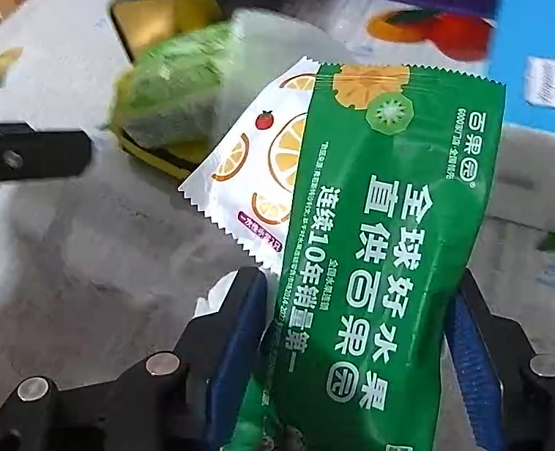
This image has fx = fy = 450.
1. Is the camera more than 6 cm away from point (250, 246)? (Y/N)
Y
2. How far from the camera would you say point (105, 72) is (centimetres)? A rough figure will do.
30
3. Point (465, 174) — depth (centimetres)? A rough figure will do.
10
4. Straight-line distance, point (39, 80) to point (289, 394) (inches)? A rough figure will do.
13
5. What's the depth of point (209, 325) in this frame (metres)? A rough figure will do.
0.09
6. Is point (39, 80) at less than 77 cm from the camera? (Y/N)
Y
